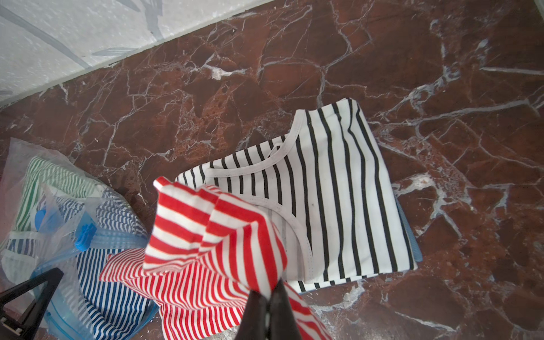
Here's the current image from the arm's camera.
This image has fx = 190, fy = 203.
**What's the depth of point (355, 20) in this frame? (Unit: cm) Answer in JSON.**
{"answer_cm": 29.2}

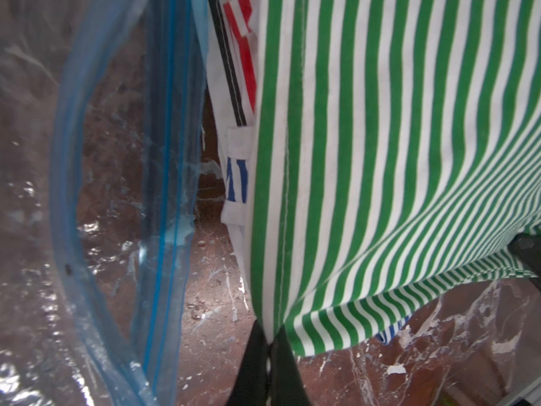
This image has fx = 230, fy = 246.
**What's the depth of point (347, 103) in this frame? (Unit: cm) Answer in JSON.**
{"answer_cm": 9.8}

